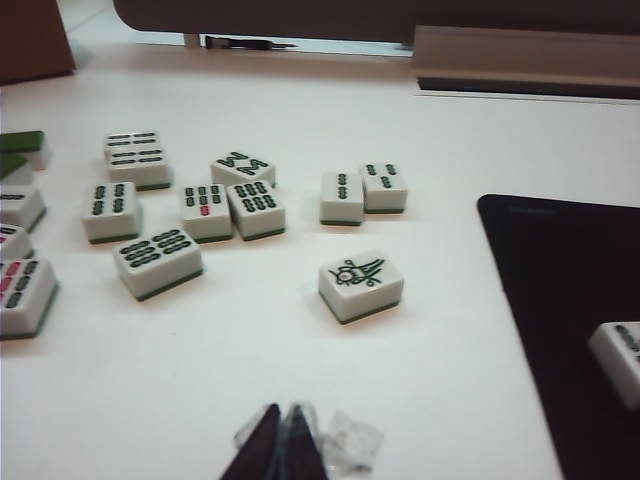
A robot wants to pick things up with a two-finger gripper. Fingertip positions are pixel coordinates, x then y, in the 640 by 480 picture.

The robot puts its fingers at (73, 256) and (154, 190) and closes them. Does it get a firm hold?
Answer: Yes

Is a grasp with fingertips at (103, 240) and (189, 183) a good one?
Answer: No

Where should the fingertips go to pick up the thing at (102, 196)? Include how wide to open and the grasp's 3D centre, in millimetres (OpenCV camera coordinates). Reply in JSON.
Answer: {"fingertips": [[71, 224], [156, 212]], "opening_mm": 56, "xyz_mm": [-154, -16, 328]}

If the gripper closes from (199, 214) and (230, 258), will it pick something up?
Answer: No

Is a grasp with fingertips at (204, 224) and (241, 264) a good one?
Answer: No

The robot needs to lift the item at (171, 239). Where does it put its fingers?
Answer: [[108, 251], [219, 286]]

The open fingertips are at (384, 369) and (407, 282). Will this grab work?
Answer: No

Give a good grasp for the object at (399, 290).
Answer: [[318, 261], [372, 342]]

